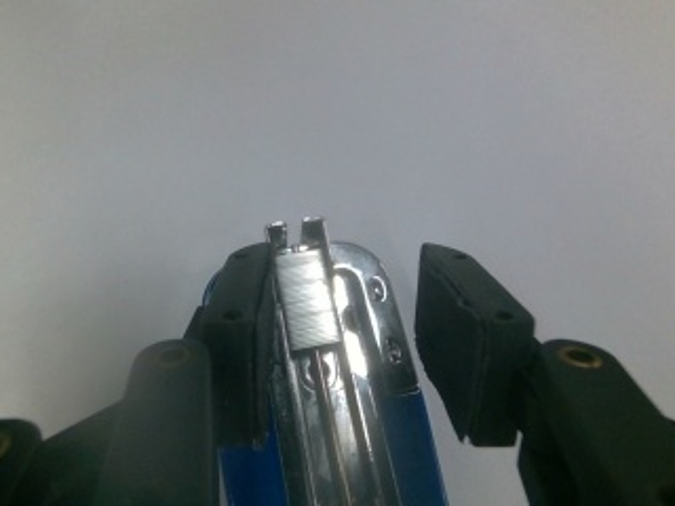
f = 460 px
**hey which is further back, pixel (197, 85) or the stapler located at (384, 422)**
Pixel (197, 85)

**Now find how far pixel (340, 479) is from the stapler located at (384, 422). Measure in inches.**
0.7in

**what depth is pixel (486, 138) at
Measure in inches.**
7.0in

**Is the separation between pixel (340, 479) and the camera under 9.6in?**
Yes

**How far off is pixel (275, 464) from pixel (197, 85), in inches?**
5.6in

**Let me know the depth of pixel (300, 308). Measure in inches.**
3.6in

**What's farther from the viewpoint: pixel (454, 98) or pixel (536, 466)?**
Pixel (454, 98)

